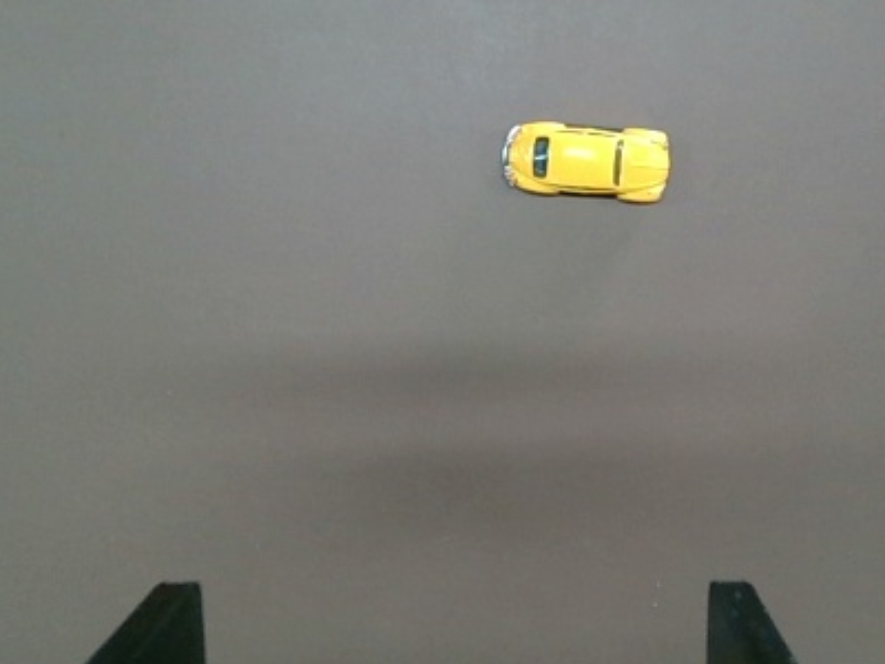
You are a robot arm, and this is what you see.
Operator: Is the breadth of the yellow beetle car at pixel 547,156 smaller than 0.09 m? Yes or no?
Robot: yes
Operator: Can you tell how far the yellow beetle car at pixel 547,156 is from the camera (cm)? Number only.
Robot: 55.1
